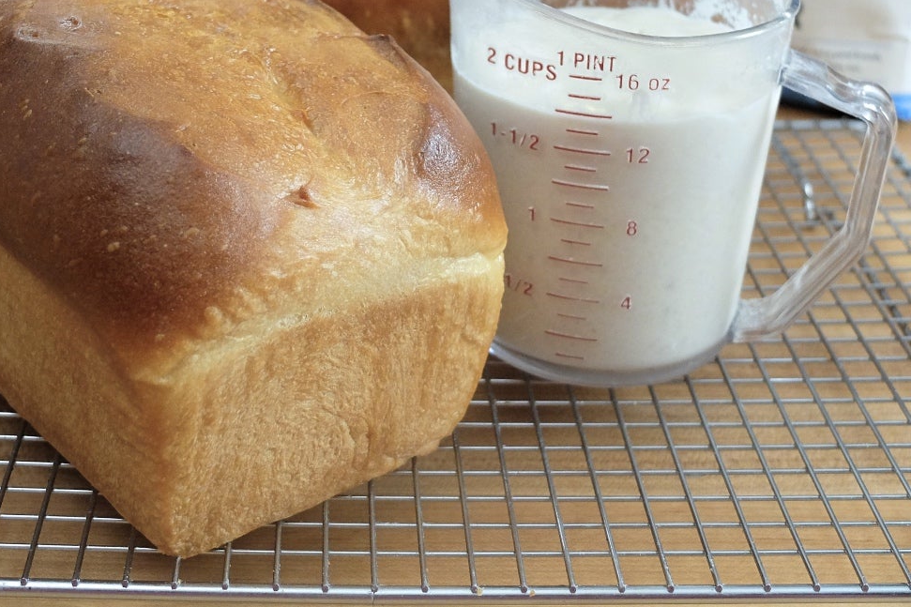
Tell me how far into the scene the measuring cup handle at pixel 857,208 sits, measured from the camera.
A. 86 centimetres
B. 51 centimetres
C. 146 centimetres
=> B.
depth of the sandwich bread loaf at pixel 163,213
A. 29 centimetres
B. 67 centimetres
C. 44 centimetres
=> C.
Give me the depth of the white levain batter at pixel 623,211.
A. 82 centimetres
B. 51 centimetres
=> B.
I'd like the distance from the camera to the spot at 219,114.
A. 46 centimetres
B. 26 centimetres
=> A.
